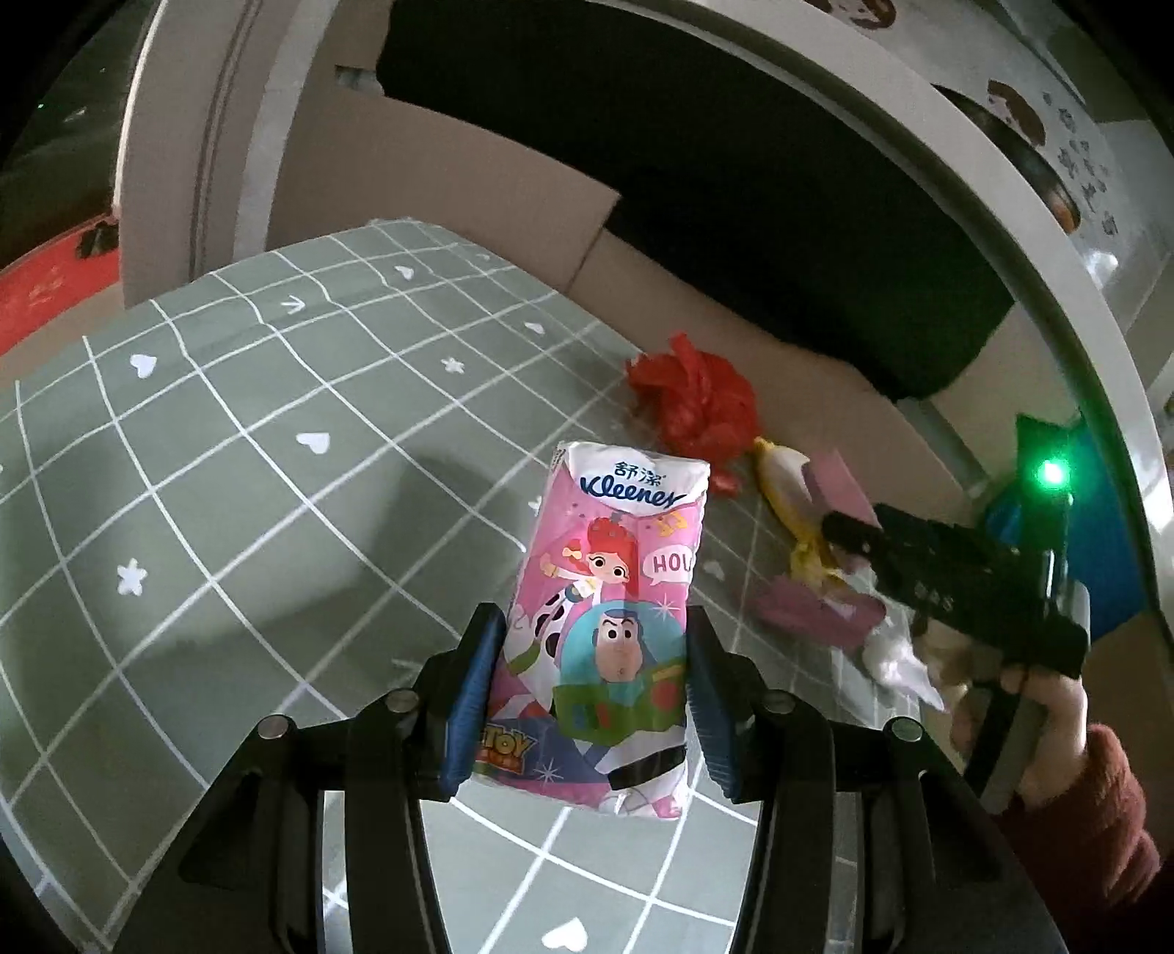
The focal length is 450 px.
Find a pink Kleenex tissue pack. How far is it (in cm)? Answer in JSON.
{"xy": [585, 723], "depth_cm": 9.2}
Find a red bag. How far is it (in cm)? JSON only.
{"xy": [703, 405], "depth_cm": 25.9}
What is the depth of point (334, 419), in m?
0.175
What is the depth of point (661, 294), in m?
0.355
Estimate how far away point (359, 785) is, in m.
0.052
